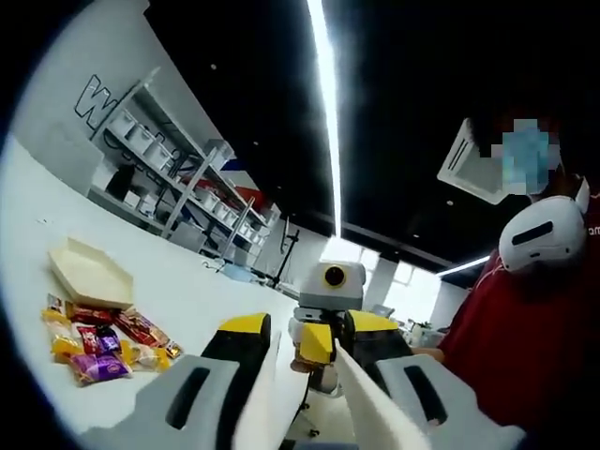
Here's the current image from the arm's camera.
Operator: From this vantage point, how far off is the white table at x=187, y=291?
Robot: 52 cm
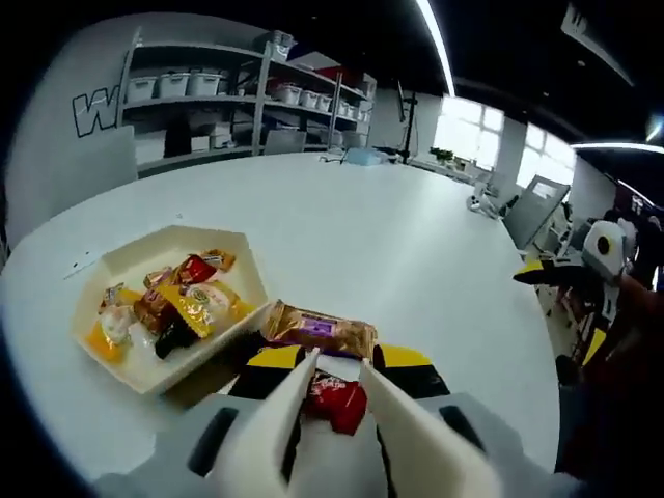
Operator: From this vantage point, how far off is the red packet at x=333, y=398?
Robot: 11 cm
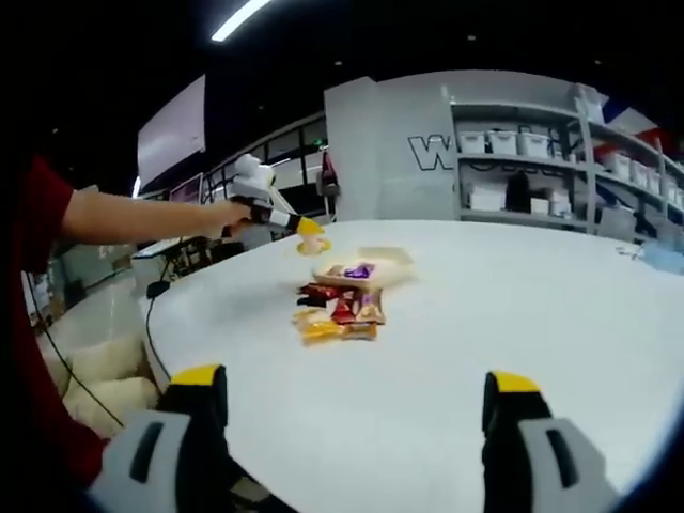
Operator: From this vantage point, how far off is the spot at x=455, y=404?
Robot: 15 cm
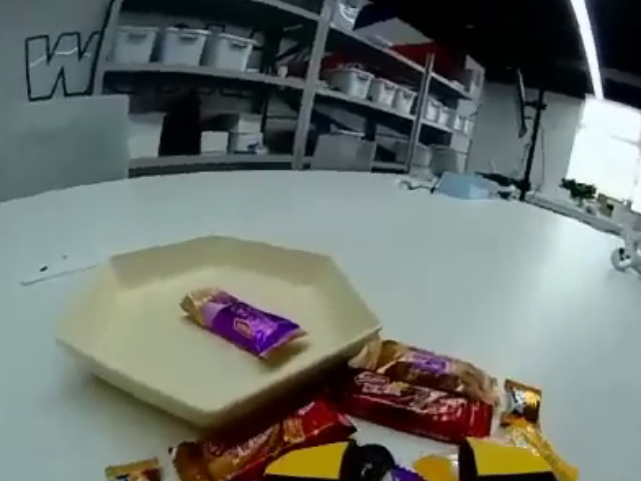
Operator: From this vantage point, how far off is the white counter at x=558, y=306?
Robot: 32 cm
